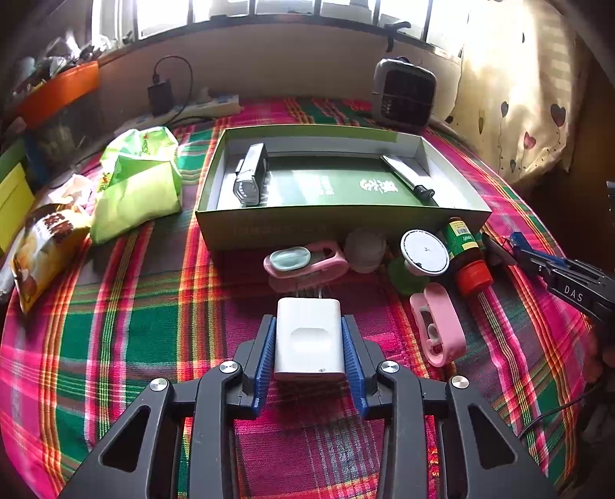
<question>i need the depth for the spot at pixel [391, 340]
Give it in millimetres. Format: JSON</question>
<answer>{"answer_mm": 127}</answer>
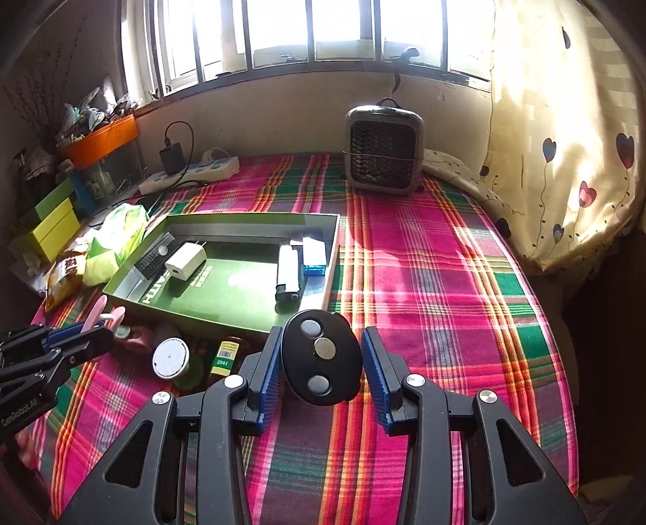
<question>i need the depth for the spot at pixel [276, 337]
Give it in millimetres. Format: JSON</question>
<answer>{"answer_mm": 108}</answer>
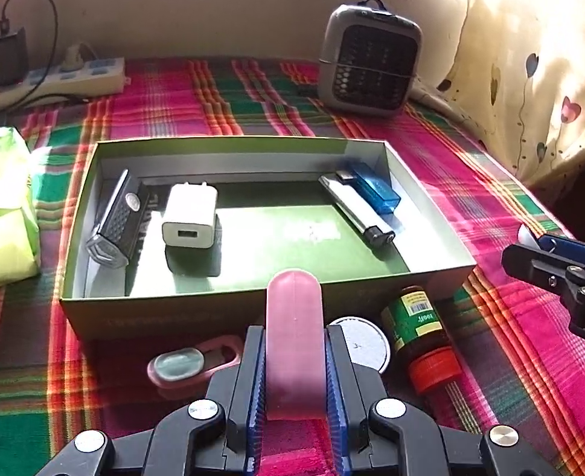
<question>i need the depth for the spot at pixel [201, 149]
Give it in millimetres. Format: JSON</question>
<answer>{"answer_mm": 273}</answer>
